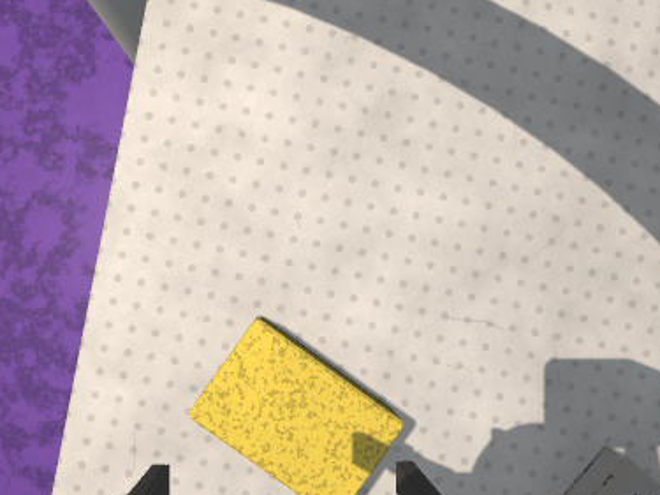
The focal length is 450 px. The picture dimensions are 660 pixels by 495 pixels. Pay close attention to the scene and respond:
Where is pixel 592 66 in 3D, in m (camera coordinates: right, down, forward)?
(0.175, -0.121, 0.326)

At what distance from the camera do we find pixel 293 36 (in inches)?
12.02

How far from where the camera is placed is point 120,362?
0.928ft

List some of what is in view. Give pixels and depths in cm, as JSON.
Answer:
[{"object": "sponge", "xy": [298, 418], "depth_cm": 26.7}]

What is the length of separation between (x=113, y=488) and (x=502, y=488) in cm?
25.6

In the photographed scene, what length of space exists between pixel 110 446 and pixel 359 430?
0.162m

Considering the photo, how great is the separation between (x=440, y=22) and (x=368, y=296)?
18.9 cm

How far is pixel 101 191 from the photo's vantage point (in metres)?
1.152

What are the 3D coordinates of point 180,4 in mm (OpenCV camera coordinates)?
(-99, -159, 298)

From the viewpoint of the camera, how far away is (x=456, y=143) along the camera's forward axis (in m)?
0.314

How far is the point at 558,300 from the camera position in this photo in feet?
1.038

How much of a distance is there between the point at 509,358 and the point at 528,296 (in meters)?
0.043

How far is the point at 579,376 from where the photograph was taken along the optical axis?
1.035 ft

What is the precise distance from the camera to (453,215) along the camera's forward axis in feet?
1.022

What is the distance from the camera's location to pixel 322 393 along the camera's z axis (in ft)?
0.884
